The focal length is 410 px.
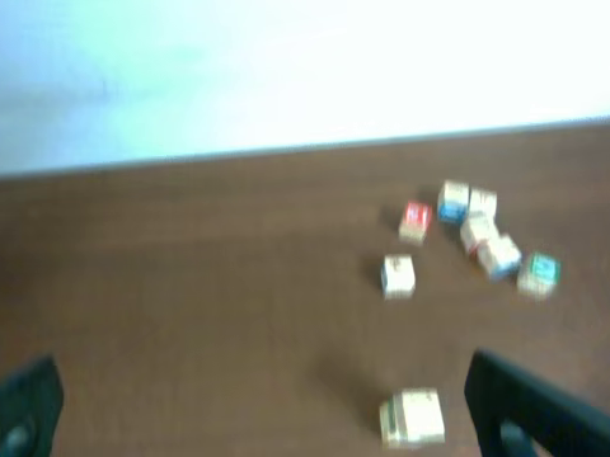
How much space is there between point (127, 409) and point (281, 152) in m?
0.39

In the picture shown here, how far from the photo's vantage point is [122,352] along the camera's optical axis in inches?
17.73

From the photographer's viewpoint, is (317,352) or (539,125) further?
(539,125)

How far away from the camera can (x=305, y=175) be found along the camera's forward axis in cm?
59.6

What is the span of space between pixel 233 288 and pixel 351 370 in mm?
165

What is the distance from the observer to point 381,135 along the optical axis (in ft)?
2.07

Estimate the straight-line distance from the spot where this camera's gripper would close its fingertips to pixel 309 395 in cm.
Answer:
36.8

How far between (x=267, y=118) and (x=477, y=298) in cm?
35.1

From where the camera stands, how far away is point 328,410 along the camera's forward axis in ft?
1.40

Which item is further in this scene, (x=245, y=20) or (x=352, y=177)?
(x=352, y=177)

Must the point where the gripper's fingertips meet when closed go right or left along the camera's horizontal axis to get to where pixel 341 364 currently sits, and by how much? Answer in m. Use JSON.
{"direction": "right", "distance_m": 0.048}

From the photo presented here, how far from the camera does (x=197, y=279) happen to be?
19.76 inches

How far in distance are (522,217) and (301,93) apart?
0.33m

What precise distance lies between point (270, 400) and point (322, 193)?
28.0 centimetres

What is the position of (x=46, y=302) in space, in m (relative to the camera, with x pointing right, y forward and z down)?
(-0.318, 0.478, 0.092)

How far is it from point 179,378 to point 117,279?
153 mm

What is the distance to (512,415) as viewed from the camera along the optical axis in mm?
82

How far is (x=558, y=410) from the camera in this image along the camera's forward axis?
0.233ft

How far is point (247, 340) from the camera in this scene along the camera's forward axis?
46.3 centimetres

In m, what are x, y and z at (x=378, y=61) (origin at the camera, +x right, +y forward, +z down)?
(0.089, 0.518, -0.206)

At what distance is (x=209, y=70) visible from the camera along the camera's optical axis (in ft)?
1.61

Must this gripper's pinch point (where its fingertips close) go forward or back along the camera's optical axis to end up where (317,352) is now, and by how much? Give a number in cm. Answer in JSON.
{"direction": "forward", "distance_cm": 36.4}

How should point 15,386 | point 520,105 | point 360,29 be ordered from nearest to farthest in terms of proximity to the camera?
point 15,386, point 360,29, point 520,105

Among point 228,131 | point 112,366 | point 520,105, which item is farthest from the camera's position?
point 520,105

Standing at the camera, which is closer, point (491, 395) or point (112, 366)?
point (491, 395)

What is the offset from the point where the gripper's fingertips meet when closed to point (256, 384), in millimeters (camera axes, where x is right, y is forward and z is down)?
(-43, 343, 133)

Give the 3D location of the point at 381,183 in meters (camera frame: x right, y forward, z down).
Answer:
(0.106, 0.591, -0.063)
